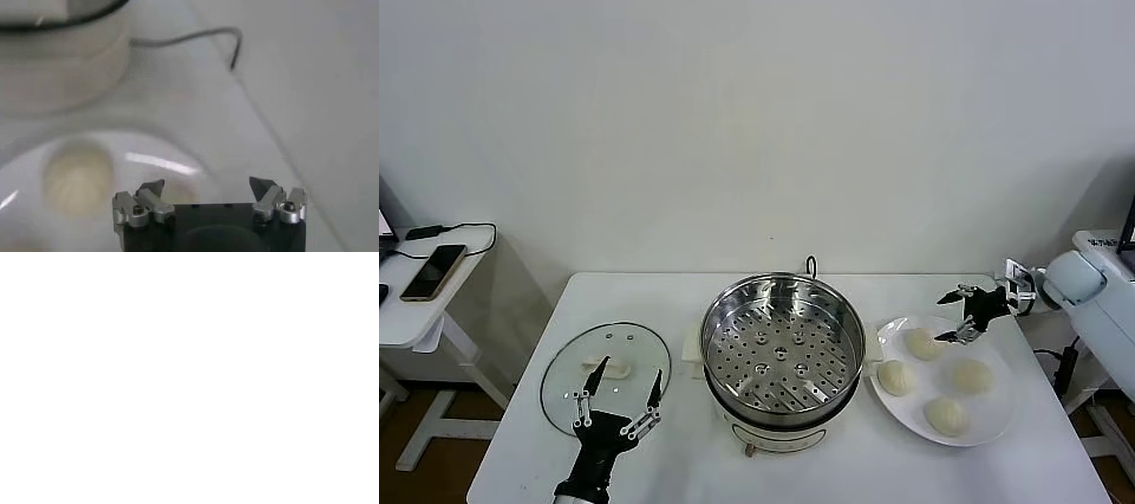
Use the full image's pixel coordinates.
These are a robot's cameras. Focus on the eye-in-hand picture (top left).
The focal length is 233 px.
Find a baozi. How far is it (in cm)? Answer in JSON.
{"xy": [77, 176], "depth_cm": 30.4}
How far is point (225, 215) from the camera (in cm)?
15.8
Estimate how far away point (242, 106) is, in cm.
47.2
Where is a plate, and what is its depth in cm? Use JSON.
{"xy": [158, 162], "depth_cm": 34.2}
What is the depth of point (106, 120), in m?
0.370
